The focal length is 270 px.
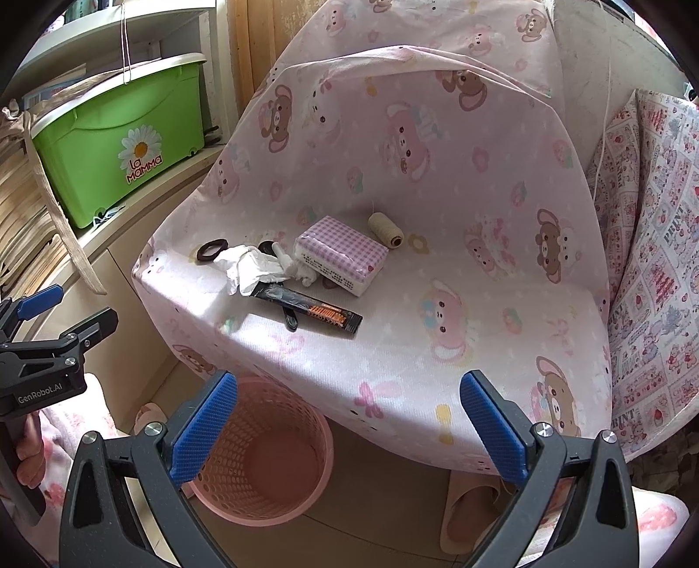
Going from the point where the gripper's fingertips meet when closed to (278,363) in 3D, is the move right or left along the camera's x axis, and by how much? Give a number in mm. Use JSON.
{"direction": "left", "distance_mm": 56}

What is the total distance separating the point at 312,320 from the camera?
0.742 ft

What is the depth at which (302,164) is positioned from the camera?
1.032 feet

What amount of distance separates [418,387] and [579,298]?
0.248 meters

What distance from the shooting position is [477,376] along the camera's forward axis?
0.307 ft

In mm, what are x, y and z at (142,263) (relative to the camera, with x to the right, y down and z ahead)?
(-280, -43, 283)

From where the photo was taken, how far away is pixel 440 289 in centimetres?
25.1

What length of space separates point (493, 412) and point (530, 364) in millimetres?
160

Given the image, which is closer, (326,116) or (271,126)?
(326,116)

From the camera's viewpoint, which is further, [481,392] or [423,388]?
[423,388]

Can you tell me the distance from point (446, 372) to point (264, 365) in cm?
14.7

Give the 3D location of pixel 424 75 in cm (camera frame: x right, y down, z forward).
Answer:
(7.5, -21.9, 19.4)

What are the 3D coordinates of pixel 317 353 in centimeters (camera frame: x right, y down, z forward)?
(-2.4, 4.5, 20.5)

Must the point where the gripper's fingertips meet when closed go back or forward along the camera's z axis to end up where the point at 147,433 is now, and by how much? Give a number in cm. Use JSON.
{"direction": "back", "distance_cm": 7.0}

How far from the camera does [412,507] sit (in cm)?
42.0

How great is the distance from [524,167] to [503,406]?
10.65 inches

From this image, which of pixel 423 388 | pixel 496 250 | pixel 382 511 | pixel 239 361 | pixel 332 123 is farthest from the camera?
pixel 382 511

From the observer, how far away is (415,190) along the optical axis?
279mm

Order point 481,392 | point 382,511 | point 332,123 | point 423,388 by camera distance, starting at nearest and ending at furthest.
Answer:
point 481,392, point 423,388, point 332,123, point 382,511

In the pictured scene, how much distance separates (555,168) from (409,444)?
0.323 m

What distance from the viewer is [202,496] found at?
0.264 meters

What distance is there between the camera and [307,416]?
42.2 cm

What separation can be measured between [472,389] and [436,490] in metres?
0.535

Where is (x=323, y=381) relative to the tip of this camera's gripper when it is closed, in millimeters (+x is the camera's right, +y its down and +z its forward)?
(-20, 27, 59)

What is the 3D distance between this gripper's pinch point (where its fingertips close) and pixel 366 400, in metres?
0.063

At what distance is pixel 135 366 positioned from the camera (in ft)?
1.610
